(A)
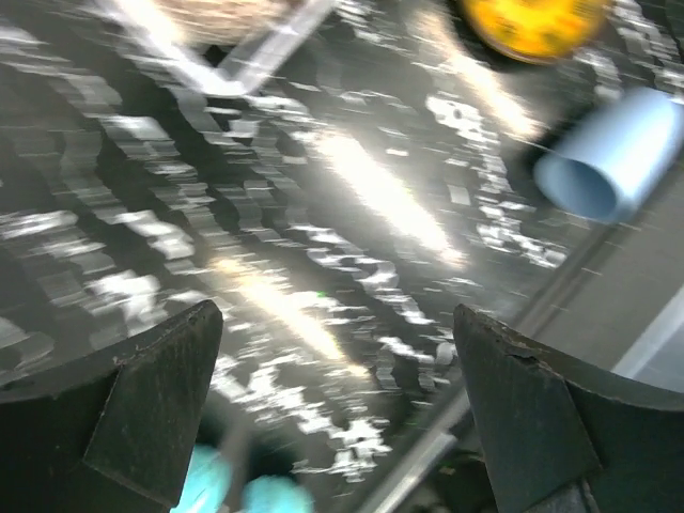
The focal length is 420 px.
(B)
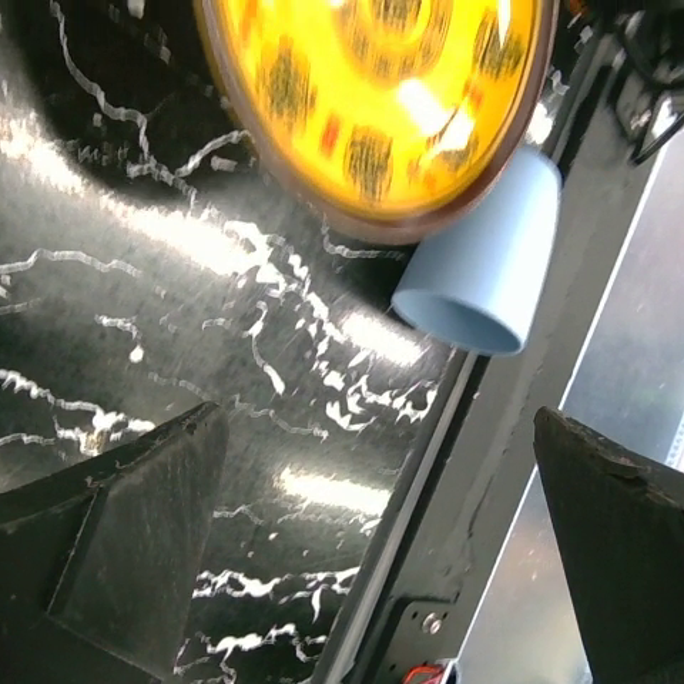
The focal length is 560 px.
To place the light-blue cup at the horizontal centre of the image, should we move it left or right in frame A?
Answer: left
